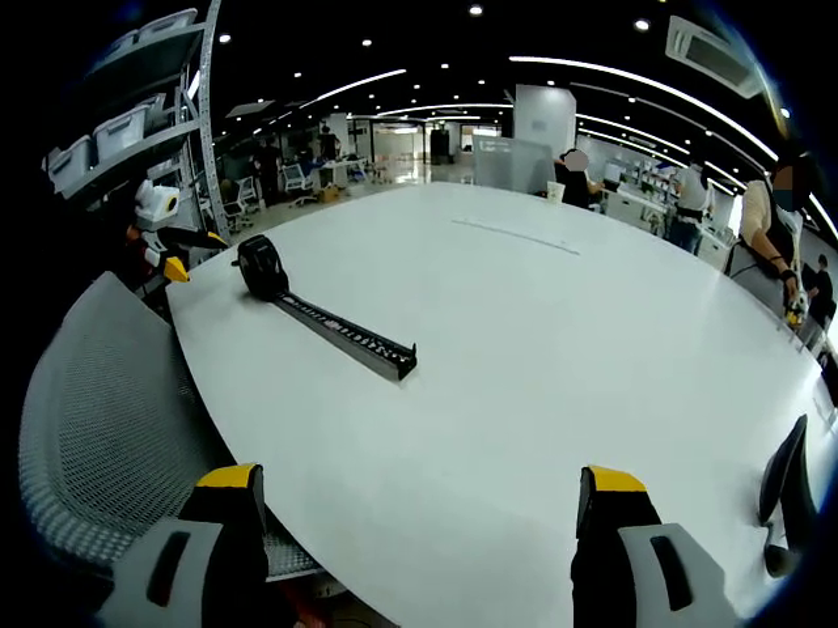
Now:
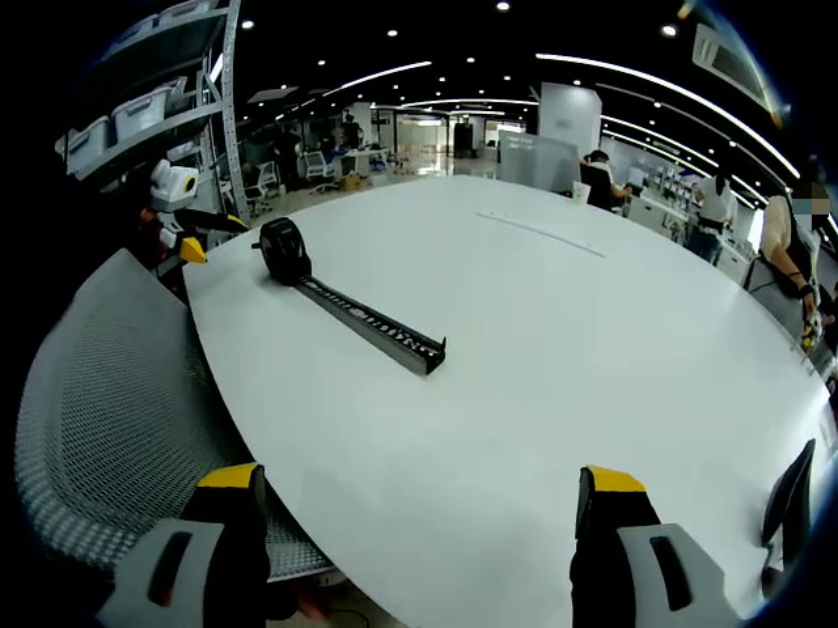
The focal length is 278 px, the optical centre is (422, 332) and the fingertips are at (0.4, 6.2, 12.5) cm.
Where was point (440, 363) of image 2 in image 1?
[411, 368]
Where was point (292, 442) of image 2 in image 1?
[277, 452]
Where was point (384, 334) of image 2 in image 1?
[358, 343]
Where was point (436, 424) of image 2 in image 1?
[412, 428]
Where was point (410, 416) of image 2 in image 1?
[386, 422]
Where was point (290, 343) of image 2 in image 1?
[269, 356]
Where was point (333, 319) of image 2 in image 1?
[310, 332]
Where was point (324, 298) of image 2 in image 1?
[300, 312]
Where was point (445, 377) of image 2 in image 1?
[418, 382]
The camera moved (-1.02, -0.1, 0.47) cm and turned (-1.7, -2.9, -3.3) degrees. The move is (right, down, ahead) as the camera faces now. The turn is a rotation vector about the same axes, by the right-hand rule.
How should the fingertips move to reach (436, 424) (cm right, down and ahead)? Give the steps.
Same point in image 1: (412, 428)
Lens distortion: small
Corrected for the turn = (412, 428) rotated by (1.7, 2.9, 3.3) degrees = (421, 418)
Parallax in x = 421 - 436 = -15 px
Pixels from centre = 421 - 422 = -1 px
Depth = (focal length · move right - pixels from centre · move ahead) / parallax = (278 · (-1.02) - (-1) · 0.47) / (-15) = (-283.56 - (-0.47)) / (-15) = -283.09 / (-15) = 18.9 cm
Right of the camera ≈ 1.0 cm
Down from the camera ≈ 6.5 cm
From the fingertips = (right, down, depth) - fingertips = (1.0, 6.5, 18.9) - (0.4, 6.2, 12.5) = (0.6, 0.3, 6.4) cm
Would the fingertips close on that exact spot? no
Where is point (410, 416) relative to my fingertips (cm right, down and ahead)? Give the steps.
Same point in image 1: (386, 422)
Lens distortion: too large to triangulate
Depth ≈ 19.3 cm
Right of the camera ≈ -0.8 cm
Down from the camera ≈ 6.1 cm
From the fingertips = (right, down, depth) - fingertips = (-0.8, 6.1, 19.3) - (0.4, 6.2, 12.5) = (-1.2, -0.1, 6.8) cm
Would the fingertips close on that exact spot? no
